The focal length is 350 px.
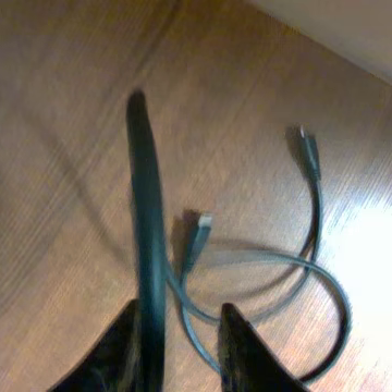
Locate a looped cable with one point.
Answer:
[274, 267]

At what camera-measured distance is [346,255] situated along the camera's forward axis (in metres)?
0.301

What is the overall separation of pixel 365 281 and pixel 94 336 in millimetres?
234

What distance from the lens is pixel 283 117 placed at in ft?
0.976

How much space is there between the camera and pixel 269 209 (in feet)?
0.982

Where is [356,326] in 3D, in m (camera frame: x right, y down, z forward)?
(0.136, 0.110, 0.303)

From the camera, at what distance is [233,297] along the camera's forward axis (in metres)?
0.301

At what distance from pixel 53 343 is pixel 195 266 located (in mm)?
141

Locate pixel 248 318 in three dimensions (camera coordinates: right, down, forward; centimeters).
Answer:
(4.5, 10.4, 30.2)

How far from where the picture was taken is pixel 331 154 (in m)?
0.299

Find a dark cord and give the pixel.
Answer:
(145, 207)

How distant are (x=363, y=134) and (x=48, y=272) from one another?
29.1 centimetres

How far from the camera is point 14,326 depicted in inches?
11.87

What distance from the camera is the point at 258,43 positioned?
296mm

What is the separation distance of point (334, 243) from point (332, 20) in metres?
0.180

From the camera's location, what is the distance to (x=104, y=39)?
0.296 m
